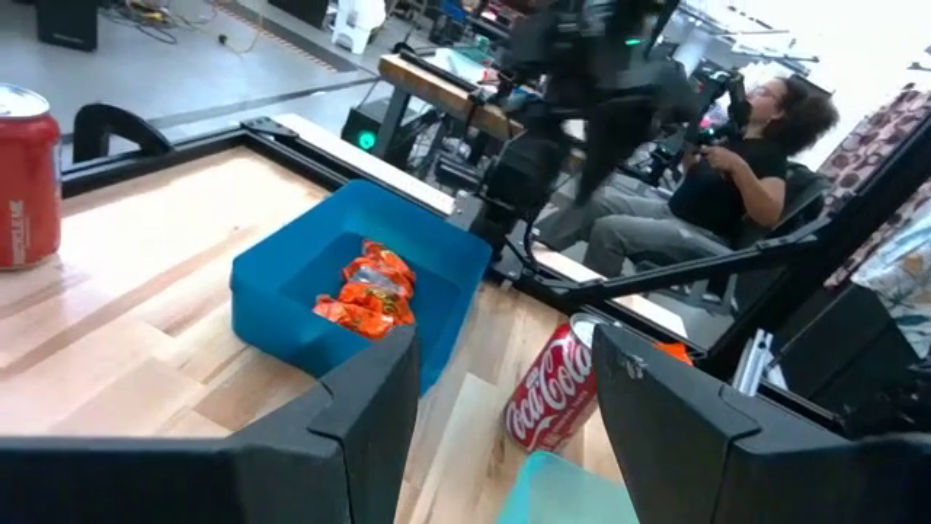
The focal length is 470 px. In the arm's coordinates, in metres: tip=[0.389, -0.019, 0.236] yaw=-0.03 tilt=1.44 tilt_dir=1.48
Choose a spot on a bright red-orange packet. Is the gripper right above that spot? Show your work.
Bright red-orange packet: at (360, 293)
Spot straight below the gripper: below the picture
Gap right in the picture ≈ -0.037 m
Gap up in the picture ≈ 0.307 m
Picture right, in the arm's axes = (cos(yaw), sin(yaw)) = (cos(-0.03), sin(-0.03)) = (1.000, -0.030)
Picture up, in the arm's axes = (-sin(yaw), cos(yaw)) = (0.030, 1.000)
Move = gap right × picture right + gap up × picture up = -0.037 × (1.000, -0.030) + 0.307 × (0.030, 1.000) = (-0.028, 0.308) m
Target = tip + move = (0.389, -0.019) + (-0.028, 0.308) = (0.361, 0.289) m
Length of the move = √((-0.028)² + 0.308²) = 0.309 m
Lined up (within 0.02 m)? 0.309 ≥ 0.02, so no
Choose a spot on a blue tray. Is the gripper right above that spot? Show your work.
Blue tray: at (288, 268)
Spot straight below the gripper: below the picture
Gap right in the picture ≈ -0.111 m
Gap up in the picture ≈ 0.323 m
Picture right, in the arm's axes = (cos(yaw), sin(yaw)) = (cos(-0.03), sin(-0.03)) = (1.000, -0.030)
Picture up, in the arm's axes = (-sin(yaw), cos(yaw)) = (0.030, 1.000)
Move = gap right × picture right + gap up × picture up = -0.111 × (1.000, -0.030) + 0.323 × (0.030, 1.000) = (-0.101, 0.326) m
Target = tip + move = (0.389, -0.019) + (-0.101, 0.326) = (0.288, 0.307) m
Length of the move = √((-0.101)² + 0.326²) = 0.341 m
Lined up (within 0.02 m)? 0.341 ≥ 0.02, so no
